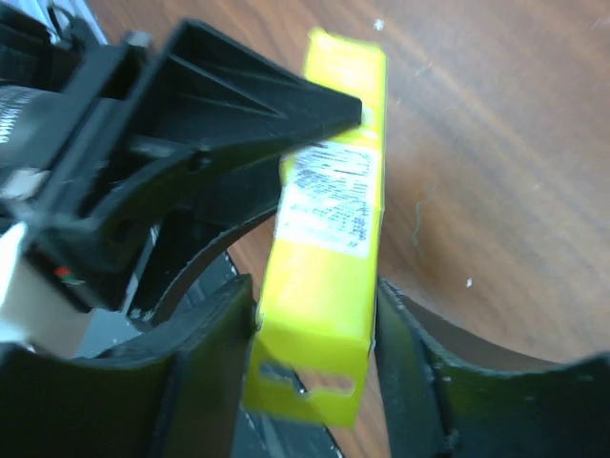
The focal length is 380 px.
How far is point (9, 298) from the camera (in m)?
0.108
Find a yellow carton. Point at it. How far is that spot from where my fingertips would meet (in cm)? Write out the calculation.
Where the fingertips would meet: at (309, 280), depth ≈ 14.9 cm
Yellow carton: at (316, 307), depth ≈ 12.0 cm
Forward = object depth − fingertip depth = 12.0 − 14.9 = -2.9 cm
Right of the fingertips ≈ 0.3 cm
Down from the fingertips ≈ 0.5 cm
Straight-line distance = √(forward² + right² + down²) = √((-2.9)² + 0.3² + 0.5²) = 3.0 cm
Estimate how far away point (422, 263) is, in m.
0.281
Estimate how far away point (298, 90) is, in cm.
15.8
